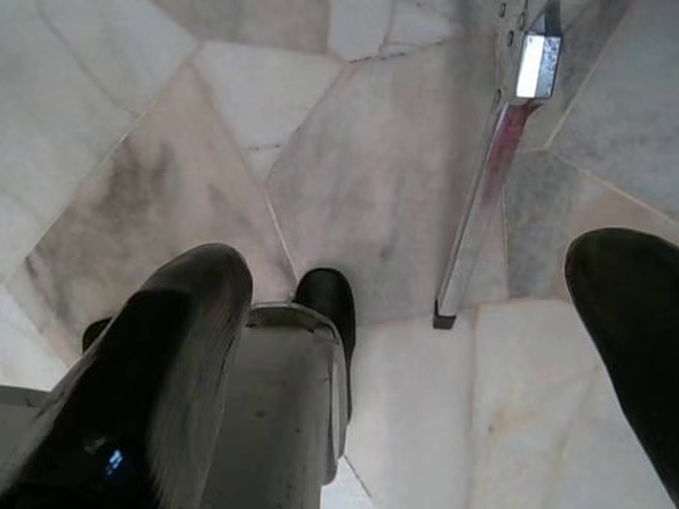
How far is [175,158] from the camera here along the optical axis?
2.124 ft

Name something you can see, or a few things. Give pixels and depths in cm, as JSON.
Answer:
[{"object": "marble floor", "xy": [169, 158], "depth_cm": 64.8}]

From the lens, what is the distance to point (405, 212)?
630 mm

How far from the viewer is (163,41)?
64.6 cm

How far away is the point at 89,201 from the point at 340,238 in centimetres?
32.2

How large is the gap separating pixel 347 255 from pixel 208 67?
291 millimetres

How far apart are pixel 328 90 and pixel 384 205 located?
0.15 metres

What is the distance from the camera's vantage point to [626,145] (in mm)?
614

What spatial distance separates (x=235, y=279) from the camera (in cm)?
9.5

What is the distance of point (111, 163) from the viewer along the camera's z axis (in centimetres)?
65.4

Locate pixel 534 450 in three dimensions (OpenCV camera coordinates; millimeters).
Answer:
(228, 229, 630)

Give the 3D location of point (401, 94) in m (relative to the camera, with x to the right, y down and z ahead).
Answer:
(0.074, -0.192, 0.626)

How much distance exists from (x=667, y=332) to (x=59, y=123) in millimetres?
734

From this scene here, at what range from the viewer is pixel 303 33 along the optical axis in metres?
0.63

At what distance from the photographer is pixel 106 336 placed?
66 millimetres
